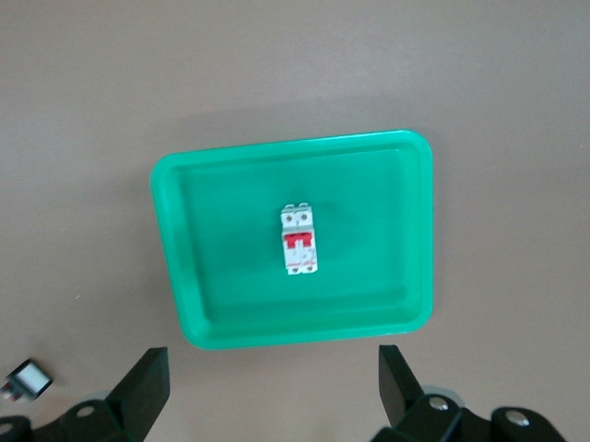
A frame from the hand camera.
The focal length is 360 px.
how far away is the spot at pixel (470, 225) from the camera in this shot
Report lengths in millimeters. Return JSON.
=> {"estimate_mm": 459}
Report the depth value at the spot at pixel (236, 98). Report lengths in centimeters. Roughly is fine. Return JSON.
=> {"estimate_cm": 42}
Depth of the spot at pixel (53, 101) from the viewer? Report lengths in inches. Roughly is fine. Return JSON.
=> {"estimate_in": 17}
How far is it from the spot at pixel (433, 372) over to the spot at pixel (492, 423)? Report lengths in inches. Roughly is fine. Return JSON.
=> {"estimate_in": 19}
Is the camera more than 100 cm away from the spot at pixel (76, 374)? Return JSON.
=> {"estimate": false}
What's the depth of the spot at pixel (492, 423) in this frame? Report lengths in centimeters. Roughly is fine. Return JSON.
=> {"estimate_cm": 10}
